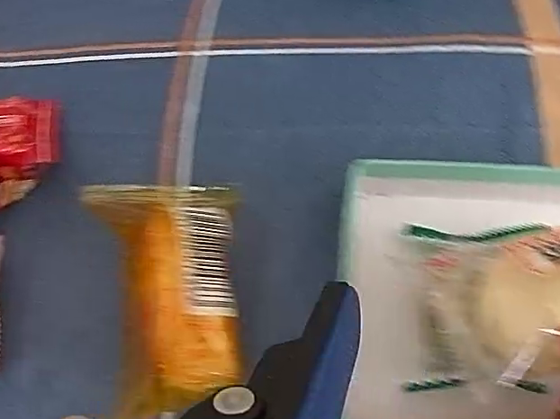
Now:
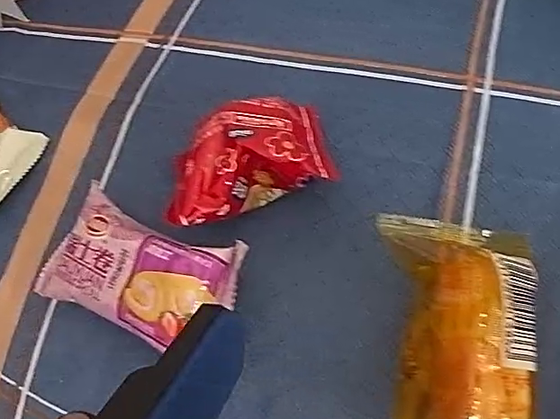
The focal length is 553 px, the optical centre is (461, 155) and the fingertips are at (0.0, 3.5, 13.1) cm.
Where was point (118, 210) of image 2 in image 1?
out of view
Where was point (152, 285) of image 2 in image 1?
out of view
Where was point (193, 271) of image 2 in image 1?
out of view
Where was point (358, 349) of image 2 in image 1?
[100, 315]
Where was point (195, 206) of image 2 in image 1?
out of view
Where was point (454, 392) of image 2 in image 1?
[151, 345]
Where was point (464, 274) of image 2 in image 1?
[150, 231]
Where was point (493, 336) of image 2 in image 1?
[179, 286]
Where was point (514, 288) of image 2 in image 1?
[198, 237]
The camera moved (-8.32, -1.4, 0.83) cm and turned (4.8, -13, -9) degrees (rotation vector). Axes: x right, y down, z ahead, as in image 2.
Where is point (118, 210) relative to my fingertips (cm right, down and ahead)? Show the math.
In image 1: out of view, so can't triangulate
Depth by eye ≈ 22.7 cm
Right of the camera ≈ -16.4 cm
Down from the camera ≈ 2.6 cm
From the fingertips = (right, down, depth) − fingertips = (-16.4, 2.6, 22.7) − (0.0, 3.5, 13.1) = (-16.4, -0.9, 9.6) cm
If I closed now, would that point be between the fingertips? no
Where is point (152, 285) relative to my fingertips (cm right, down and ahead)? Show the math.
In image 1: out of view, so can't triangulate
Depth by eye ≈ 20.1 cm
Right of the camera ≈ -12.9 cm
Down from the camera ≈ 5.4 cm
From the fingertips = (right, down, depth) − fingertips = (-12.9, 5.4, 20.1) − (0.0, 3.5, 13.1) = (-12.9, 1.9, 7.0) cm
If I closed now, would that point be between the fingertips? no
